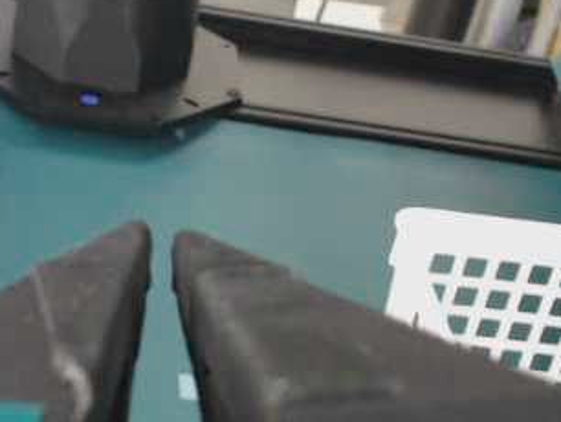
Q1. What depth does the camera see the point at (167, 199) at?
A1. Approximately 73.4 cm.

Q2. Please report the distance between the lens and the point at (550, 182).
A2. The camera is 86.9 cm from the point at (550, 182).

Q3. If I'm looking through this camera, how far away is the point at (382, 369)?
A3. Estimated at 9.8 cm.

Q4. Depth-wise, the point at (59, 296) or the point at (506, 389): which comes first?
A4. The point at (506, 389) is closer.

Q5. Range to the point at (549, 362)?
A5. I'd estimate 60.6 cm.

